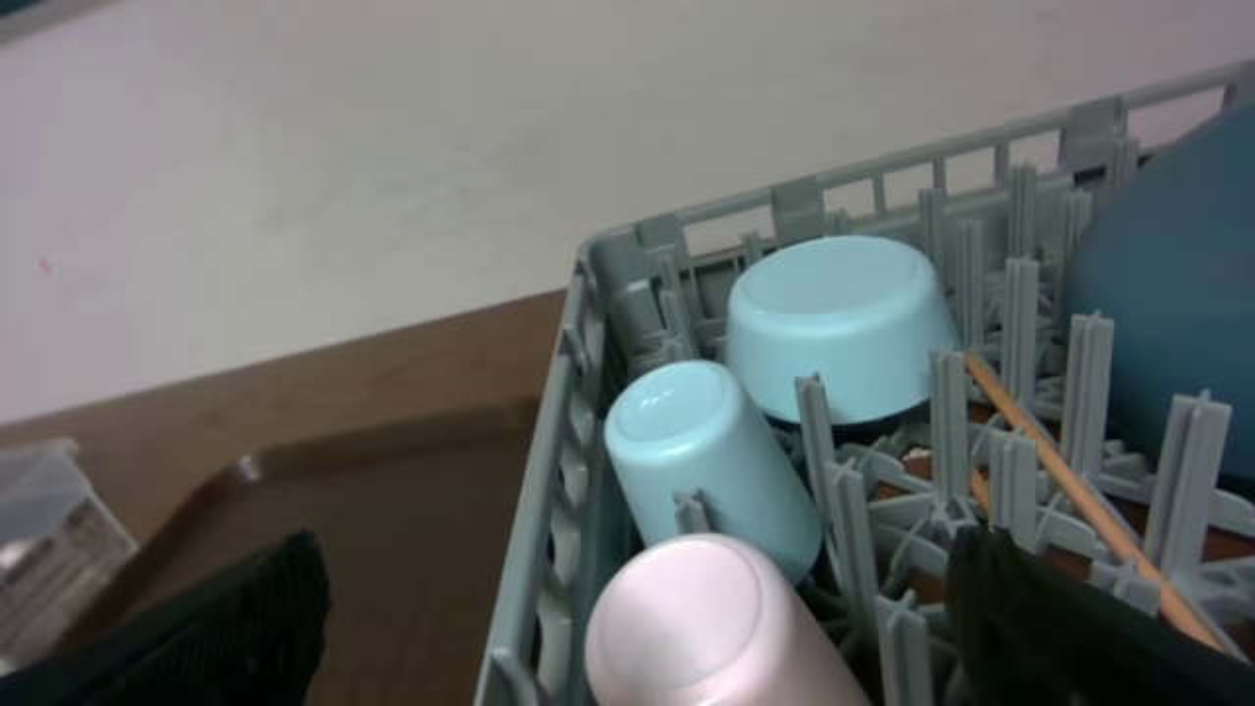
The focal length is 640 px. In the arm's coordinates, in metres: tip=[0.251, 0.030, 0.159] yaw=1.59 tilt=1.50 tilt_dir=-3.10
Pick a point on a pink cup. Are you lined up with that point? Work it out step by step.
Pink cup: pixel (702, 636)
Where the gripper would land, going straight down: below the picture
Error right in the picture ≈ 0.001 m
Error up in the picture ≈ 0.036 m
Picture right, in the arm's axes = (cos(yaw), sin(yaw)) = (cos(1.59), sin(1.59)) = (-0.019, 1.000)
Picture up, in the arm's axes = (-sin(yaw), cos(yaw)) = (-1.000, -0.019)
Move = error right × picture right + error up × picture up = 0.001 × (-0.019, 1.000) + 0.036 × (-1.000, -0.019) = (-0.036, 0.000) m
Goal = tip + move = (0.251, 0.030) + (-0.036, 0.000) = (0.215, 0.030) m
Distance to move = √((-0.036)² + 0.000²) = 0.036 m
Lined up (within 0.02 m)? 0.036 ≥ 0.02, so no
